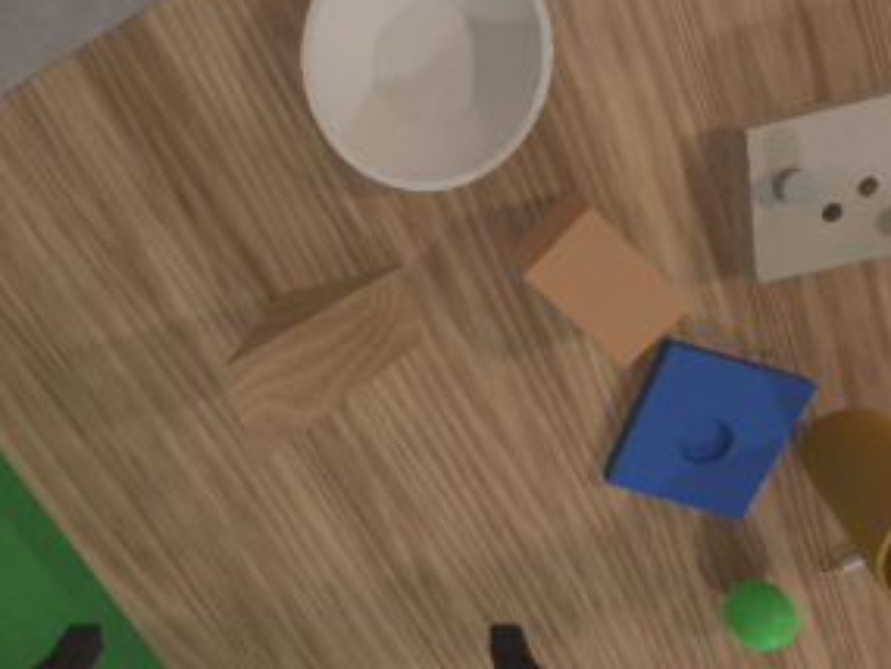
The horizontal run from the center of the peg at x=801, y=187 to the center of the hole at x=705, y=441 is 0.151 meters.
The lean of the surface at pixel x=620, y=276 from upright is 90 degrees.
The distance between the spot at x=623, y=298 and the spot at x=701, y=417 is 0.117 meters.
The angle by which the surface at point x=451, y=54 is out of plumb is 90 degrees.
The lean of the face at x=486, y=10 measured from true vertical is 49 degrees.
